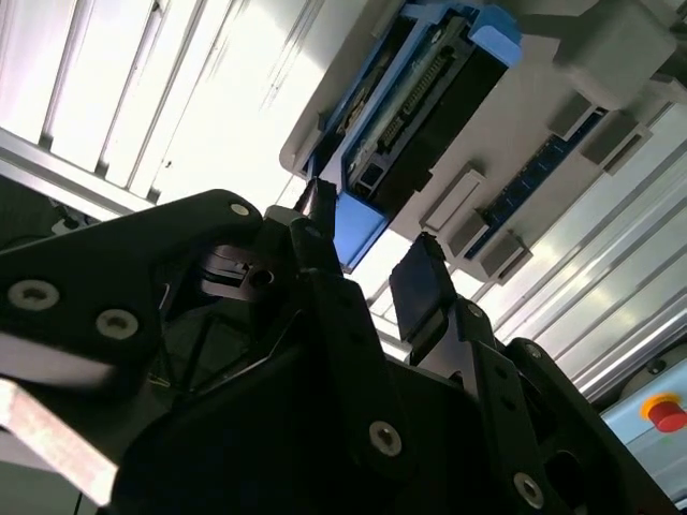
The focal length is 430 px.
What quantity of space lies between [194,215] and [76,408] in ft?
0.16

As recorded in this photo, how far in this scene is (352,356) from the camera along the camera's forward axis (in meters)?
0.07

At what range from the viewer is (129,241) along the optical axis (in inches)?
3.15

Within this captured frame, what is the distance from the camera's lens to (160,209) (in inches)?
3.62

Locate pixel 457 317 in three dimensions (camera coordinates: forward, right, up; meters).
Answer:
(0.115, 0.031, -0.017)

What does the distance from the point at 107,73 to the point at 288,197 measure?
0.15 m

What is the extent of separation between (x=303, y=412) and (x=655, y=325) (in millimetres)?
458

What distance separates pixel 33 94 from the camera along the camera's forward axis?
11.29 inches

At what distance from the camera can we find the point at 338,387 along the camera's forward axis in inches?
2.66

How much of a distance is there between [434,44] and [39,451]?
0.15 metres

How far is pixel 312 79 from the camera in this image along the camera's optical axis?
28.6 cm

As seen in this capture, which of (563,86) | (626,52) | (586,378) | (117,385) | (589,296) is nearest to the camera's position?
(117,385)

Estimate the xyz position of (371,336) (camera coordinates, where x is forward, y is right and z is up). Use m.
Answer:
(0.082, 0.006, -0.016)

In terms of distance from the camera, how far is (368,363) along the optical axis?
75mm

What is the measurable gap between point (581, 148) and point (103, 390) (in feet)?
1.09

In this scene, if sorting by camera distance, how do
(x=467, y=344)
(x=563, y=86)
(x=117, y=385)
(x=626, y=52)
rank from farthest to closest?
(x=563, y=86)
(x=626, y=52)
(x=467, y=344)
(x=117, y=385)

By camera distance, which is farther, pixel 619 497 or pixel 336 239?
pixel 336 239

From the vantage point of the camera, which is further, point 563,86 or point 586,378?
point 586,378

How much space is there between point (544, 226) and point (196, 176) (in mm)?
275

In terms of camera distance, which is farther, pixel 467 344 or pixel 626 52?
pixel 626 52

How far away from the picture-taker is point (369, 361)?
0.08 meters

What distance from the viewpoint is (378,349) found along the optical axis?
8.0 centimetres

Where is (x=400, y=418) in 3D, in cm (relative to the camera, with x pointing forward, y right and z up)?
(6.8, 0.9, -2.6)
